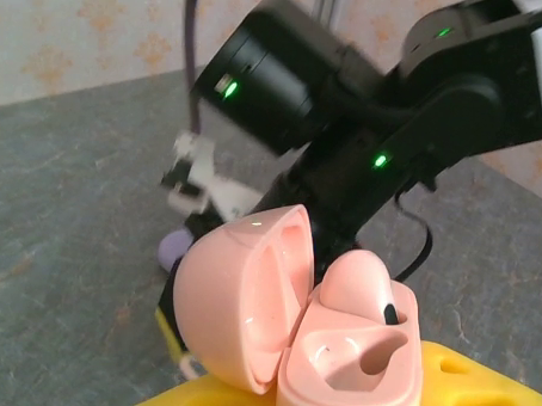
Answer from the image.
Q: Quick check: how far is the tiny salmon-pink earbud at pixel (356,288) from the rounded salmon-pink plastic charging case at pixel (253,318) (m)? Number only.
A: 0.022
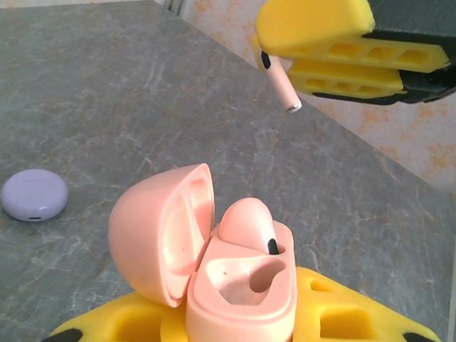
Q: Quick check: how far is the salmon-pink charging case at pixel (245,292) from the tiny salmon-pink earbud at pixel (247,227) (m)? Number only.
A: 0.015
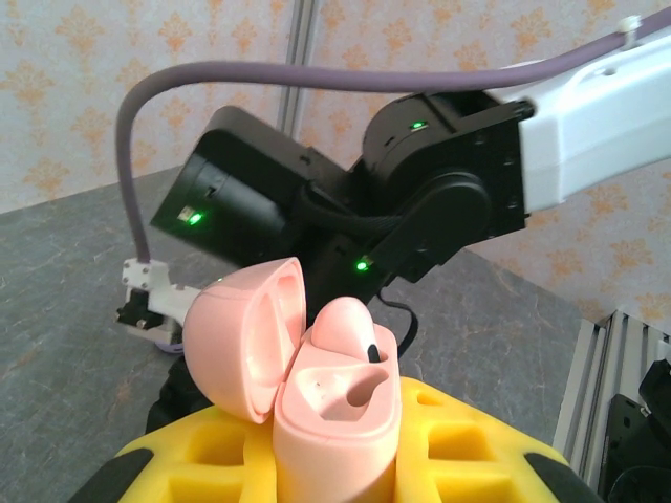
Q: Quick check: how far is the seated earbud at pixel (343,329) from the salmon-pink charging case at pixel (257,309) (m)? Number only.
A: 0.021
